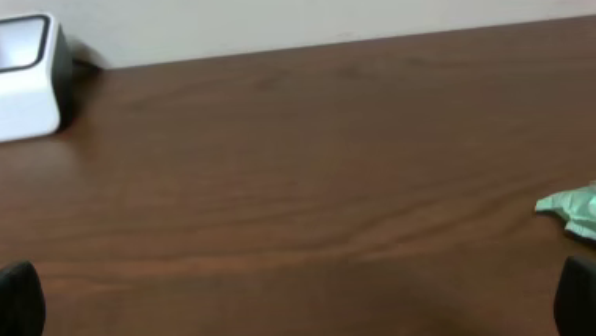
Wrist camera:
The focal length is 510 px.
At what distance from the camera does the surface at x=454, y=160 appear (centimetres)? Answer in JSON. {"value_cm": 40.0}
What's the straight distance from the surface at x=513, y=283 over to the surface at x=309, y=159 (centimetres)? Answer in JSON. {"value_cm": 18.1}
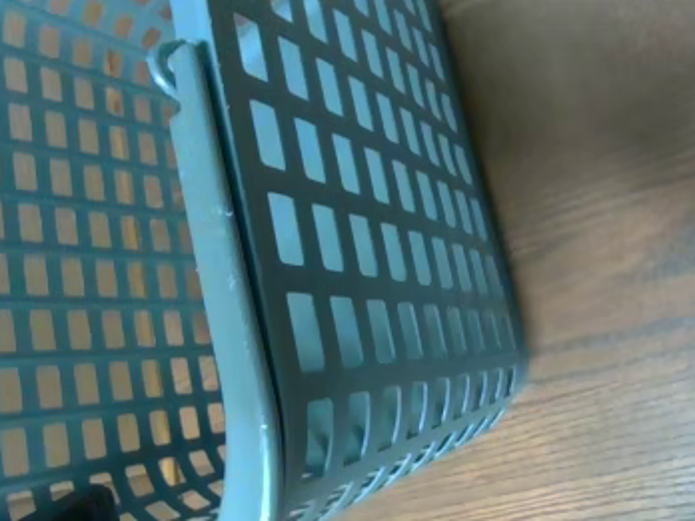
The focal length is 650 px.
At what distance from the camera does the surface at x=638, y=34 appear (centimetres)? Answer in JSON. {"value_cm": 37.7}
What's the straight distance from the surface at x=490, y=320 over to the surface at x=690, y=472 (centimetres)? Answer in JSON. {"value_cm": 14.2}
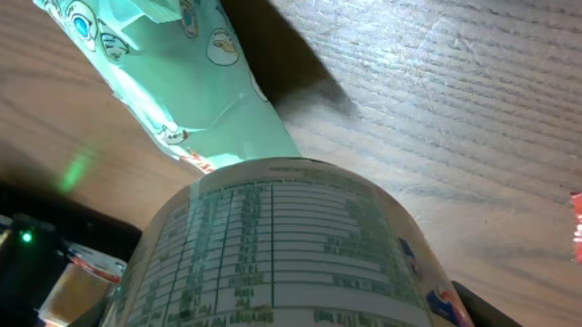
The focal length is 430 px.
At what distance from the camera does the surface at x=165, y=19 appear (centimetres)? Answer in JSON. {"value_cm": 10.5}
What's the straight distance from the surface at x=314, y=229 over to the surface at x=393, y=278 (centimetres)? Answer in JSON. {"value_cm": 1.5}
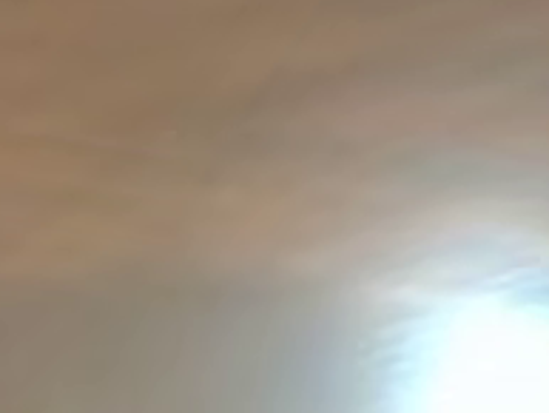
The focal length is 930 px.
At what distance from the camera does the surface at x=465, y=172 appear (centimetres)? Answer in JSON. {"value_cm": 21.9}
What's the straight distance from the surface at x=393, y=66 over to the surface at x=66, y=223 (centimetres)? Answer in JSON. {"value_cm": 11.2}
